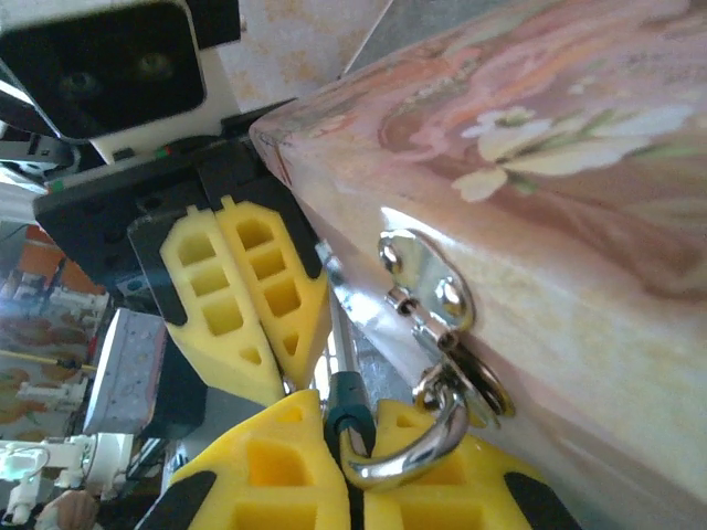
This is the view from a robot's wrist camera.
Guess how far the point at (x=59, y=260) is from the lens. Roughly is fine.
roughly 124 inches
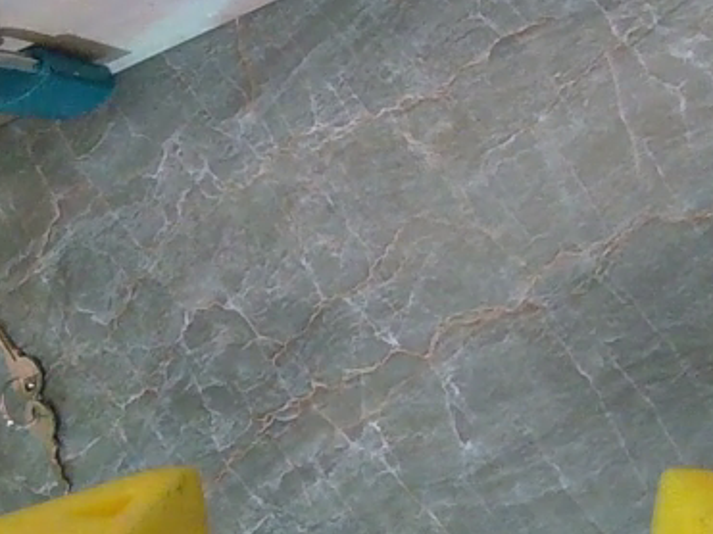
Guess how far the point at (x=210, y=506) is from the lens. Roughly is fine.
roughly 9 inches
